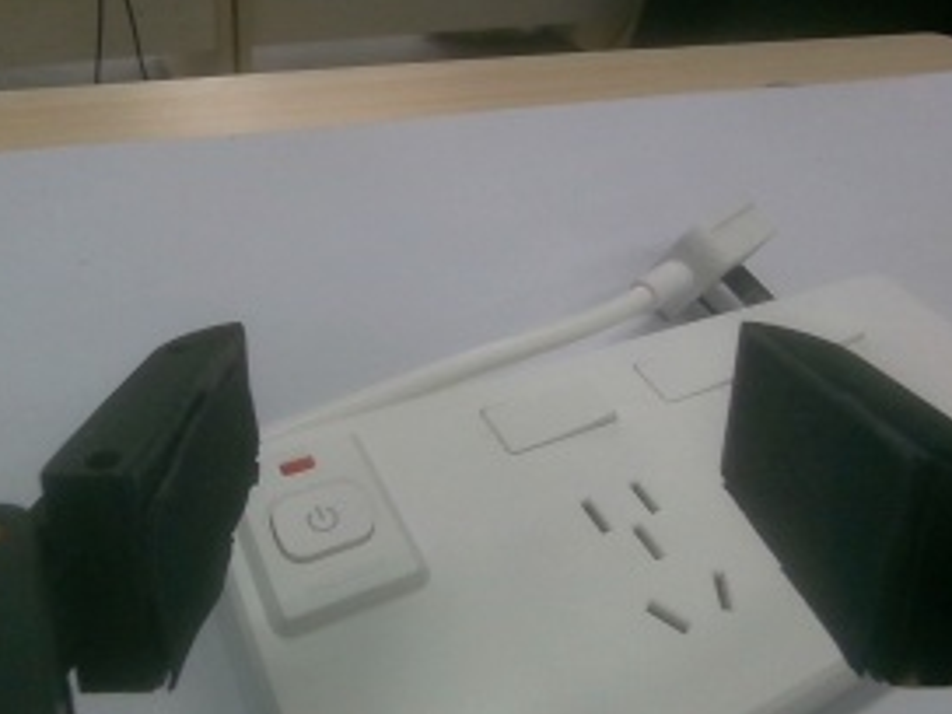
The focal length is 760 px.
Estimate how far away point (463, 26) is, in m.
1.55
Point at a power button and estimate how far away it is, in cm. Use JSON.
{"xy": [320, 516], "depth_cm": 14.3}
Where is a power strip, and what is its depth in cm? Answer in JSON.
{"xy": [512, 582], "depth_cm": 14.0}
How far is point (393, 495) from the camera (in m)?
0.15
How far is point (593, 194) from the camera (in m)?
0.30
